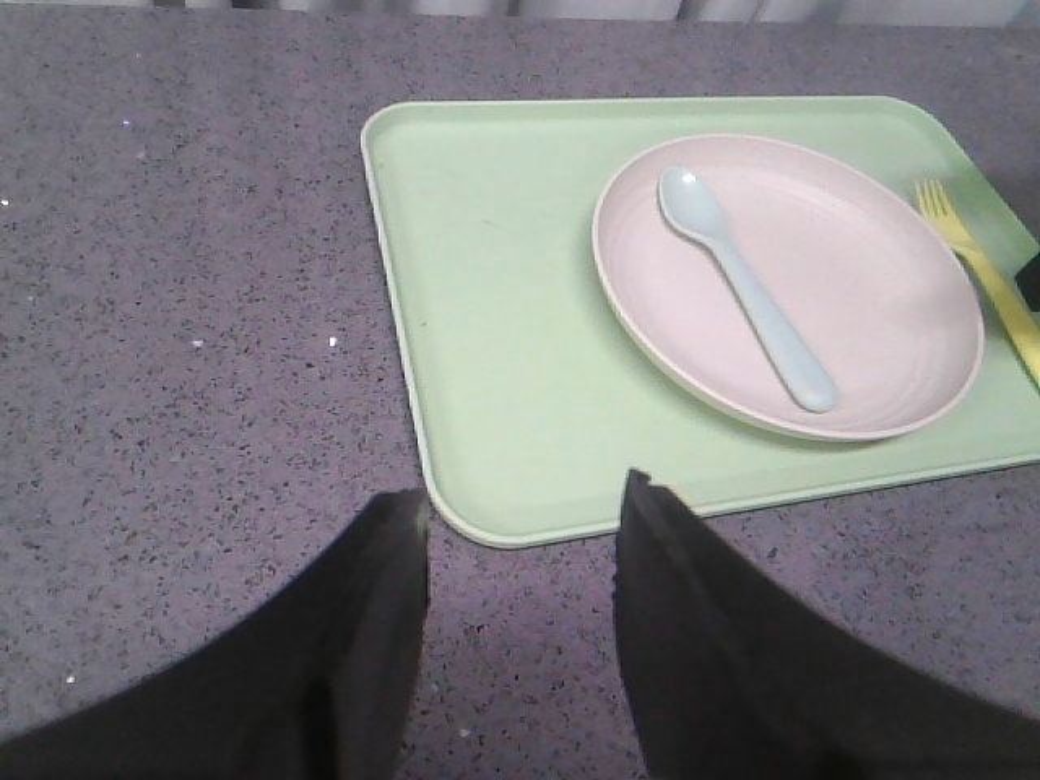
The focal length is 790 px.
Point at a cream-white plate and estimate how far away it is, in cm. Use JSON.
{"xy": [868, 283], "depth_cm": 43.5}
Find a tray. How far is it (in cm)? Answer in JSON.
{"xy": [537, 398], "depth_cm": 36.0}
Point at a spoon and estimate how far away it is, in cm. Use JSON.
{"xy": [691, 210], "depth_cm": 43.4}
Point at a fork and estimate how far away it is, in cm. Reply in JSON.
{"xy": [933, 202], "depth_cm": 49.2}
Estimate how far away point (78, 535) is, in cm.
29.4
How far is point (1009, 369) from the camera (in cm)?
41.8
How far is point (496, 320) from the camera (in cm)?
38.3
